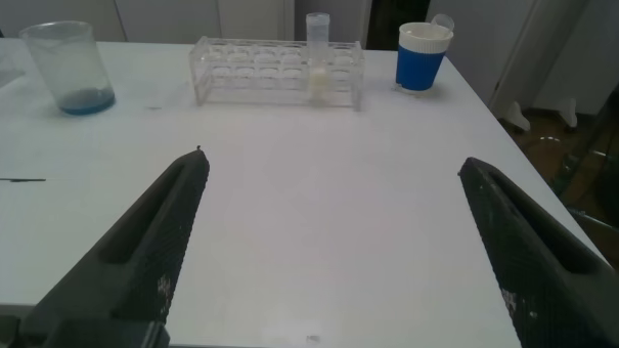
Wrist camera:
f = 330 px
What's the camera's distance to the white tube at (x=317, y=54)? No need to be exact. About 0.46 m
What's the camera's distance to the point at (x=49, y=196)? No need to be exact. About 0.34 m
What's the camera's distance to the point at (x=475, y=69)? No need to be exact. About 1.57 m
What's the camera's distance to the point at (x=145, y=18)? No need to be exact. About 1.33 m
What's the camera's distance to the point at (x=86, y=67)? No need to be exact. About 0.43 m
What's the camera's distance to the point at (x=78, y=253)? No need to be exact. About 0.29 m
